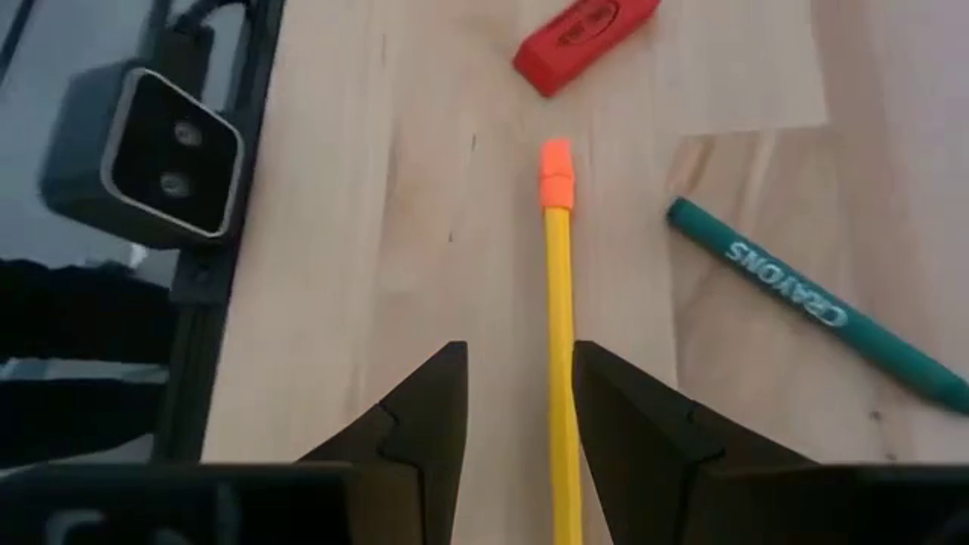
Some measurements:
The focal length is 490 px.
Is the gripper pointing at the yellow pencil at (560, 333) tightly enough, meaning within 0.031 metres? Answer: Yes
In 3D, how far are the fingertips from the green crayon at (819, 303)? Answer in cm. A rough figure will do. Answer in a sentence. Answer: The green crayon at (819, 303) lies roughly 8 centimetres from the fingertips.
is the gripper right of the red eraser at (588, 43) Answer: No
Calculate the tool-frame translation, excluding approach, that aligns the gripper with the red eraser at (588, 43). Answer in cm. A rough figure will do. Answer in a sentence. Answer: To line the gripper up with the red eraser at (588, 43) in its own frame, it should move 3 centimetres right and 7 centimetres up.
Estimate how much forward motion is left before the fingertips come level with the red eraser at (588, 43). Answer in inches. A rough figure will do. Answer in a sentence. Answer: Projected onto the approach axis, the distance from the fingertips to the red eraser at (588, 43) comes to 3 inches.
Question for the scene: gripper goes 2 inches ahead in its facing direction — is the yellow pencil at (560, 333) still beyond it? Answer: No
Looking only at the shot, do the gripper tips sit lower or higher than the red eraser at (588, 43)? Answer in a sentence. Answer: In the shot, the gripper tips appear lower than the red eraser at (588, 43).
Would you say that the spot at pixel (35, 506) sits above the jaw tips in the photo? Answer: No.
